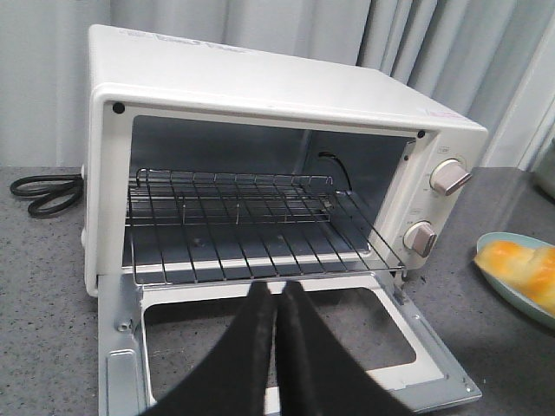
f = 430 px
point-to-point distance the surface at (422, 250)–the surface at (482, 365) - 0.122 metres
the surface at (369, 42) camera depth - 0.687 metres
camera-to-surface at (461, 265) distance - 0.575 metres
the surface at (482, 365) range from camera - 0.423 metres
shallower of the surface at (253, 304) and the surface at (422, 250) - the surface at (253, 304)
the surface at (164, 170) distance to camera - 0.504 metres
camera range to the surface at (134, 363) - 0.301 metres
